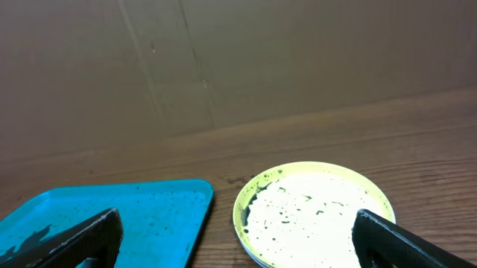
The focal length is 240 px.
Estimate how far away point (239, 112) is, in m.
0.610
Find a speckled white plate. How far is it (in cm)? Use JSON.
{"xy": [313, 216], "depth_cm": 30.1}
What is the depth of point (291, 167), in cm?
37.9
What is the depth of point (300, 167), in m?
0.376
